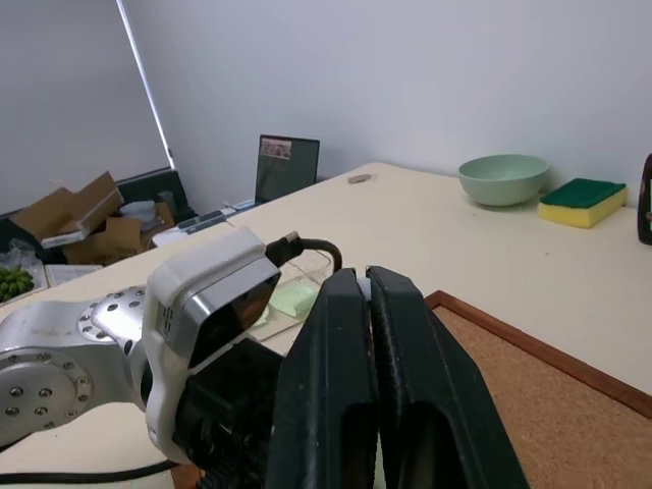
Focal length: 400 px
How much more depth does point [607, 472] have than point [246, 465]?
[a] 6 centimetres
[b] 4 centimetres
a
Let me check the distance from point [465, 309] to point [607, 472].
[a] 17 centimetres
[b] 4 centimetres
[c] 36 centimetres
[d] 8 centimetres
a
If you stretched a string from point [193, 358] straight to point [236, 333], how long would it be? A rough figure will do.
3 centimetres
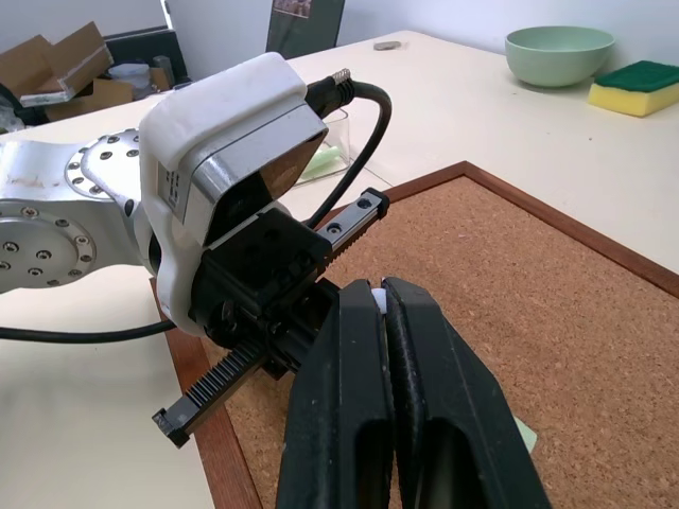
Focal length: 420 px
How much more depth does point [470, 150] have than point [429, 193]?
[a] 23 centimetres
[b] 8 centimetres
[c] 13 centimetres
b
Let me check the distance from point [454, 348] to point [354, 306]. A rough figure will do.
2 centimetres
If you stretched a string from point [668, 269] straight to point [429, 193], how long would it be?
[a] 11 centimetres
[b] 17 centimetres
b
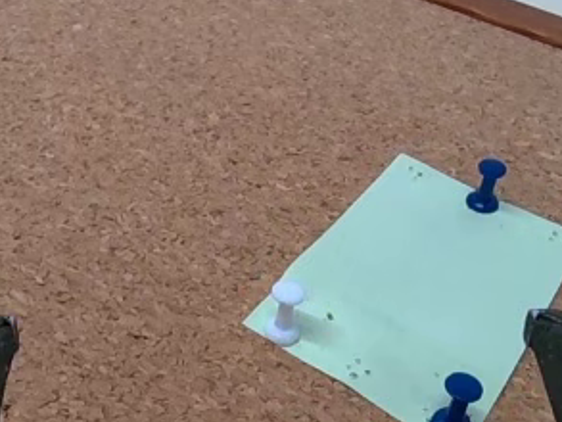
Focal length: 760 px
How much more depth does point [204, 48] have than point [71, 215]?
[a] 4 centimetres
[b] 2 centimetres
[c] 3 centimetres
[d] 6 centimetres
d
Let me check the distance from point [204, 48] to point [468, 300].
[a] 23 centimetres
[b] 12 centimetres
b
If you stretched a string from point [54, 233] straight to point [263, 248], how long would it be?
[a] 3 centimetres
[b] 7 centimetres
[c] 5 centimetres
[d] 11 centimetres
c
